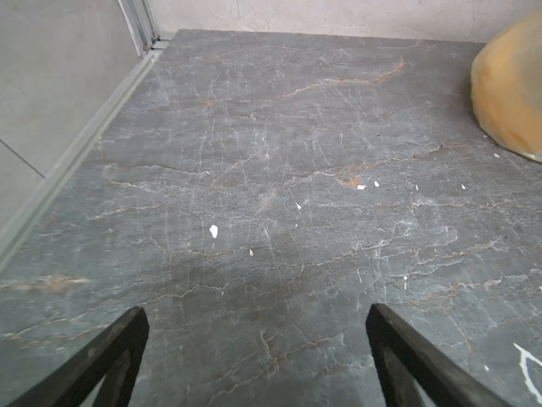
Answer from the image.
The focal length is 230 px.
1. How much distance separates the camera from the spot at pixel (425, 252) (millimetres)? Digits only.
171
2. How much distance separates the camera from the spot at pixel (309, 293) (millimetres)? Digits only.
154
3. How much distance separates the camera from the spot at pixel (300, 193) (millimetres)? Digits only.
194
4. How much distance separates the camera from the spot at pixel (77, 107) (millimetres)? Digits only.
284
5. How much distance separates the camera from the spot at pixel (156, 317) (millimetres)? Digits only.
143
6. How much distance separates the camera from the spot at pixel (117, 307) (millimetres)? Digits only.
146
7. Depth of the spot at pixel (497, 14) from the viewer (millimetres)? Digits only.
330
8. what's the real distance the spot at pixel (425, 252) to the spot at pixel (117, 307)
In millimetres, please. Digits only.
216
